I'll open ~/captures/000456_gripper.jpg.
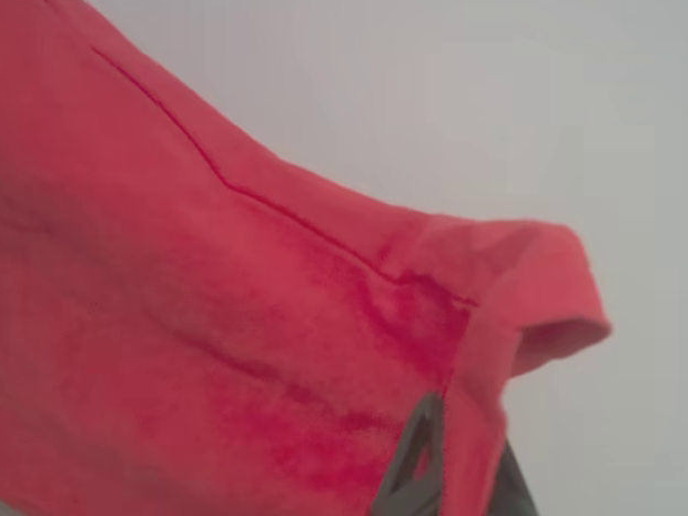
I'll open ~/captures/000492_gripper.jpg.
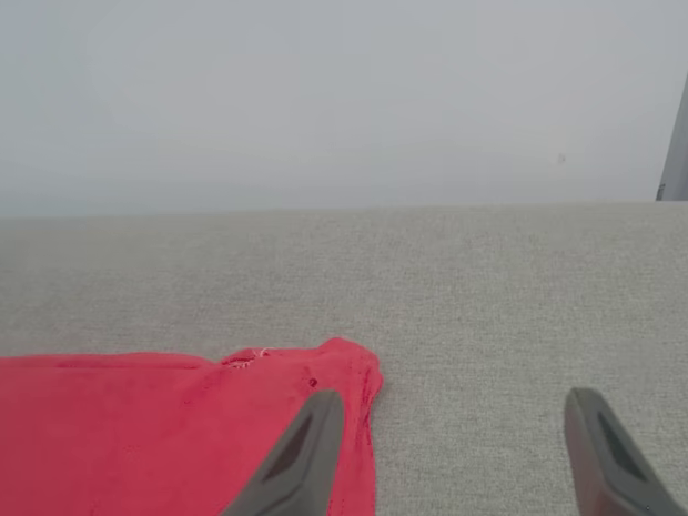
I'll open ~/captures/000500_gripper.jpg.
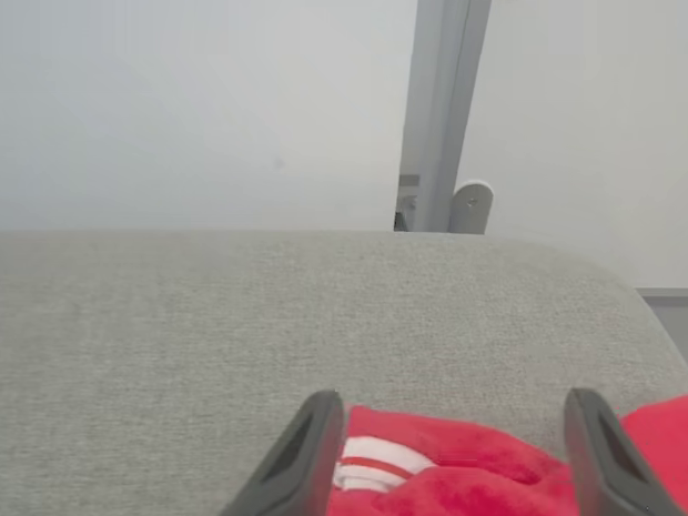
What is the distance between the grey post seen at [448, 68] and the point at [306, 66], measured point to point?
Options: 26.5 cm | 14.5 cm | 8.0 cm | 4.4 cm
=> 14.5 cm
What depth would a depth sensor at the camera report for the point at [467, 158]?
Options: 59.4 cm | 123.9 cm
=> 59.4 cm
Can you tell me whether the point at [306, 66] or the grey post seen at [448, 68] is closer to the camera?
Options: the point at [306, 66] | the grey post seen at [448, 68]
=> the point at [306, 66]
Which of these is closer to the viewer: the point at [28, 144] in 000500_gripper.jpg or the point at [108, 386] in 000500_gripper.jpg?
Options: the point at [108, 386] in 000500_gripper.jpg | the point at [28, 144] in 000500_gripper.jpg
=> the point at [108, 386] in 000500_gripper.jpg
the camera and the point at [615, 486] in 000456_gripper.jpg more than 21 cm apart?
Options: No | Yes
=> Yes
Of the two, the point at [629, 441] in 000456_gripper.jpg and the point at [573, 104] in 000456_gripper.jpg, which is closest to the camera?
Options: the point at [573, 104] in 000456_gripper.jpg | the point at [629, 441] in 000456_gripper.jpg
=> the point at [629, 441] in 000456_gripper.jpg
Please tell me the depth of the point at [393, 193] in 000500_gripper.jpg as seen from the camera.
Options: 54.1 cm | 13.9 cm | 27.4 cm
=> 54.1 cm
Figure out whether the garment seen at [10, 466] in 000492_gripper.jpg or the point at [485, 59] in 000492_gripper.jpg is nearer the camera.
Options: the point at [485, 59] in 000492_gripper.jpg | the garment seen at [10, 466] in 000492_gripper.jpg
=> the garment seen at [10, 466] in 000492_gripper.jpg
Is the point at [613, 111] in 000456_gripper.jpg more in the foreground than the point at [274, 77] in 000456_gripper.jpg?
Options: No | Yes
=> Yes
